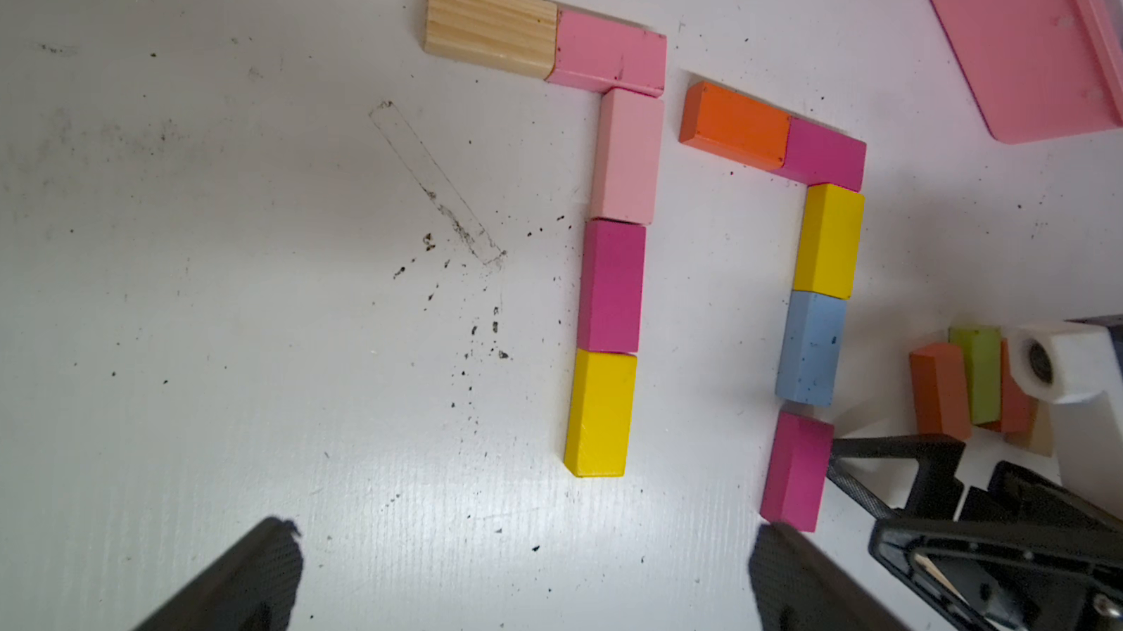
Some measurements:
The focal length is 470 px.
The grained plain-wood block @ (490, 34) and the glossy yellow block @ (827, 241): which of them is farther from the lens?
=> glossy yellow block
I want to know how far the pink block @ (613, 55) is from the orange block @ (736, 125). Report lengths in inches.
=> 3.1
